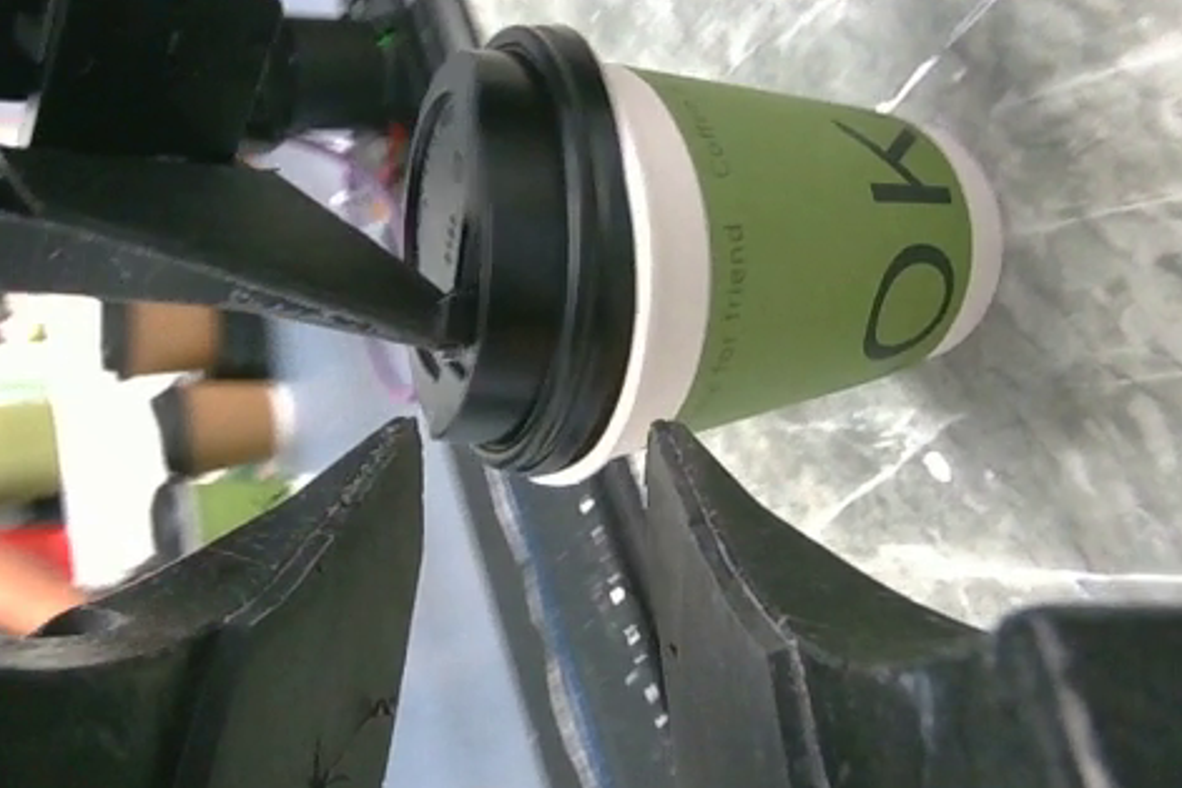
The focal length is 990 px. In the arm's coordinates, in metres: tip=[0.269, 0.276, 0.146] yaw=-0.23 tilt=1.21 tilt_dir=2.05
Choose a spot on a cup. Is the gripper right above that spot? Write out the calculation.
Cup: pixel (663, 247)
Where the gripper would land: (1081, 375)
Error right in the picture: about -0.004 m
Error up in the picture: about 0.029 m
Picture right, in the arm's axes = (cos(yaw), sin(yaw)) = (cos(-0.23), sin(-0.23)) = (0.974, -0.228)
Picture up, in the arm's axes = (-sin(yaw), cos(yaw)) = (0.228, 0.974)
Move = error right * picture right + error up * picture up = -0.004 * (0.974, -0.228) + 0.029 * (0.228, 0.974) = (0.003, 0.029) m
Goal = tip + move = (0.269, 0.276) + (0.003, 0.029) = (0.272, 0.305) m
Length of the move = sqrt(0.003^2 + 0.029^2) = 0.029 m
Lined up (within 0.02 m)? 0.029 >= 0.02, so no
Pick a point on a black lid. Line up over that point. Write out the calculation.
Black lid: pixel (518, 224)
Where the gripper would land: (1081, 375)
Error right in the picture: about -0.018 m
Error up in the picture: about 0.033 m
Picture right, in the arm's axes = (cos(yaw), sin(yaw)) = (cos(-0.23), sin(-0.23)) = (0.974, -0.228)
Picture up, in the arm's axes = (-sin(yaw), cos(yaw)) = (0.228, 0.974)
Move = error right * picture right + error up * picture up = -0.018 * (0.974, -0.228) + 0.033 * (0.228, 0.974) = (-0.010, 0.036) m
Goal = tip + move = (0.269, 0.276) + (-0.010, 0.036) = (0.259, 0.312) m
Length of the move = sqrt((-0.010)^2 + 0.036^2) = 0.037 m
Lined up already (within 0.02 m)? 0.037 >= 0.02, so no
